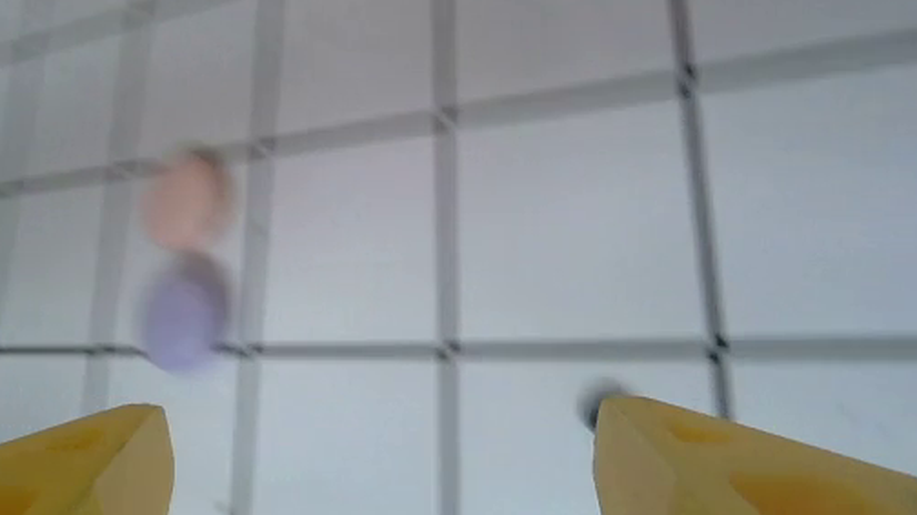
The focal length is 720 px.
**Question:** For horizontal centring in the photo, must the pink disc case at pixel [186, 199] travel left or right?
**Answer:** Right.

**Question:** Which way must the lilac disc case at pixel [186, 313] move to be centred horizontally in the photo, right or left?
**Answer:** Right.

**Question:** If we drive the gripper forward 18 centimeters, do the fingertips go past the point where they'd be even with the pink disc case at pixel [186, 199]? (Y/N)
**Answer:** N.

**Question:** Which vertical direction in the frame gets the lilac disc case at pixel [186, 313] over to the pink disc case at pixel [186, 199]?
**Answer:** Up.

